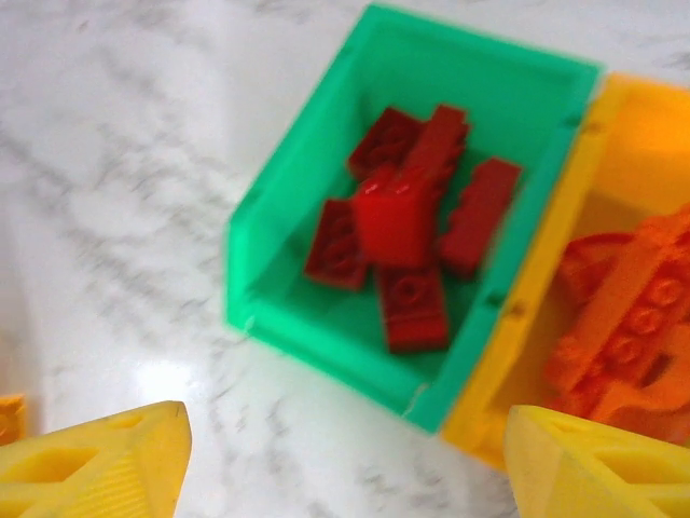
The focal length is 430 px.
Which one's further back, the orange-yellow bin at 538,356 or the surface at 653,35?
The surface at 653,35 is more distant.

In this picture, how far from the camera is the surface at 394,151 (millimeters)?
The camera is 249 millimeters from the surface at 394,151.

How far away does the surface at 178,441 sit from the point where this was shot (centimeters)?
Close to 8.9 centimeters.

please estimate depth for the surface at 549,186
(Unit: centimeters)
Roughly 17.5 centimeters from the viewpoint.

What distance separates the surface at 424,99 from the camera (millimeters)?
Depth: 246 millimeters.

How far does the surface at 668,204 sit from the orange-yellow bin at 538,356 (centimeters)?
11.1 centimeters or so.

